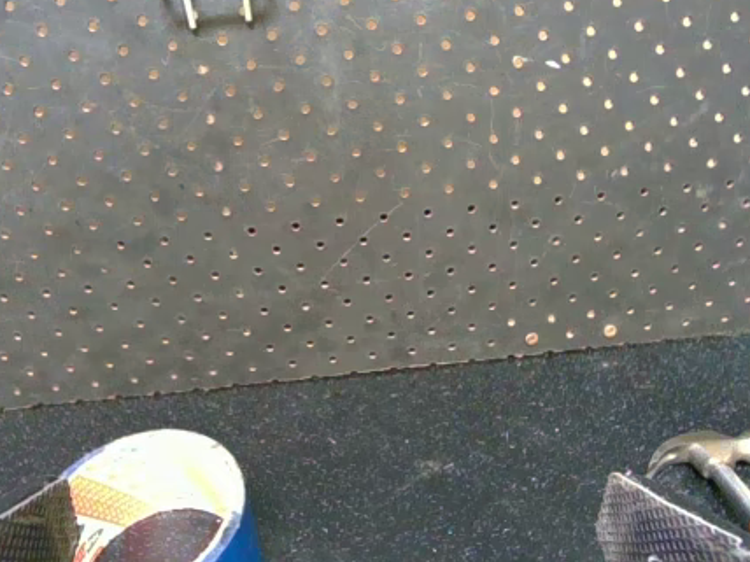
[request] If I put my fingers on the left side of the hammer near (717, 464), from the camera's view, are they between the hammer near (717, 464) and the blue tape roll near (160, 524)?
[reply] Yes
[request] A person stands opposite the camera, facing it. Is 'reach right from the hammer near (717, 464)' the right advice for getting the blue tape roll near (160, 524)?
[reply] Yes
